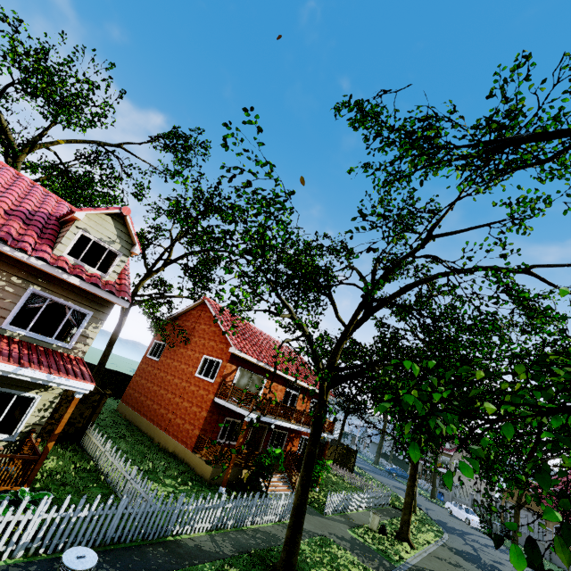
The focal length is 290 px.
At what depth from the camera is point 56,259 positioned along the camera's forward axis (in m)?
9.48

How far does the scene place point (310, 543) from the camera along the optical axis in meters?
12.2

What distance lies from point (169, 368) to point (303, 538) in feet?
43.4

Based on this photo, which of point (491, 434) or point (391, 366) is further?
point (491, 434)

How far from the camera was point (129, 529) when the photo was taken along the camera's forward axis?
28.6 feet

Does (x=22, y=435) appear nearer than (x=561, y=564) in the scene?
Yes

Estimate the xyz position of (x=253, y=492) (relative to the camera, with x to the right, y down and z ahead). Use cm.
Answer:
(-172, 1127, 1551)

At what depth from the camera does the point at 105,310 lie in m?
10.8

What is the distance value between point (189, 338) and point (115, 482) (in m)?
11.1

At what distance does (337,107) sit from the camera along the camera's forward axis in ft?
29.1

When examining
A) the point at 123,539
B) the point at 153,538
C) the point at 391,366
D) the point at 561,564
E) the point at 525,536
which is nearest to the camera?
the point at 391,366

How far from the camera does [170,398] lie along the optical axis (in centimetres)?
1897

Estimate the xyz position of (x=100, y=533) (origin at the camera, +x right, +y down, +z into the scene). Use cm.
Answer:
(-495, 662, 764)

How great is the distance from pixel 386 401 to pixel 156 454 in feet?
59.3

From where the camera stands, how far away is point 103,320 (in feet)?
35.3

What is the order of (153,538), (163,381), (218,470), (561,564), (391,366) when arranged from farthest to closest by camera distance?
(561,564), (163,381), (218,470), (153,538), (391,366)

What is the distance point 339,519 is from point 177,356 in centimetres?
1447

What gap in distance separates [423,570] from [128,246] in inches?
812

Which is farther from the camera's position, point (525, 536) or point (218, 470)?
point (525, 536)

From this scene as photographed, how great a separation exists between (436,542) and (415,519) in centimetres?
434

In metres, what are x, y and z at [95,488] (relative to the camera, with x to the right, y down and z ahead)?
(-6.77, 7.21, 10.15)

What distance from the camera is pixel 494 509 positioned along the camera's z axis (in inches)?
241

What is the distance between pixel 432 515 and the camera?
92.1 feet
